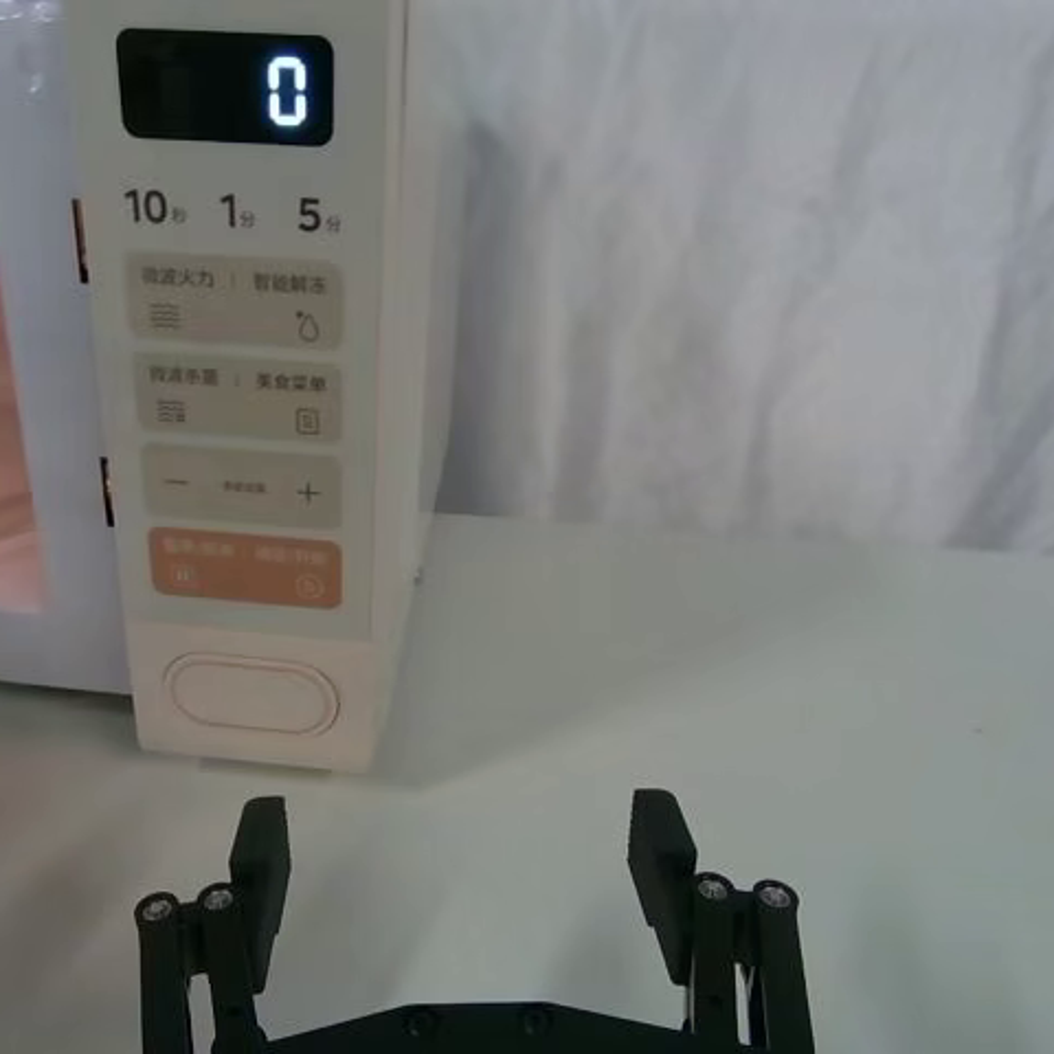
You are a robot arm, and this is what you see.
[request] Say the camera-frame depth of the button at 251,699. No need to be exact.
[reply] 28 cm
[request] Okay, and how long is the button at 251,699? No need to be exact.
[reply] 6 cm
